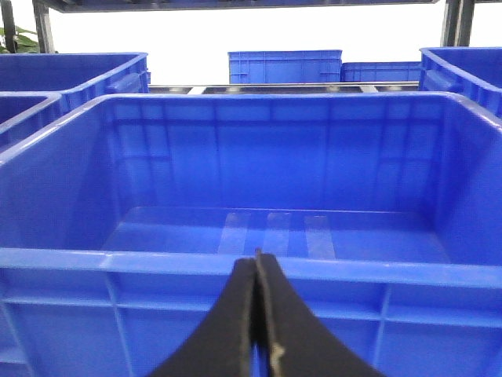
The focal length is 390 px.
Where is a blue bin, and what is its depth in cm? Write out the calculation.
Location: (255, 67)
Edges: (230, 67), (340, 66)
Size in the image = √((340 − 230)² + (67 − 66)²) = 110 px
Physical size ≈ 41.8 cm
Distance = focal length × physical size / size in the image = 390 × 41.8 / 110 = 148.2 cm
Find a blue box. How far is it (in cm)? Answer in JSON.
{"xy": [459, 70], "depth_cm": 57.2}
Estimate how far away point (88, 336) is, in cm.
22.1
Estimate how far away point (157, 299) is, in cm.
20.3
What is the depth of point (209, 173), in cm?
51.3
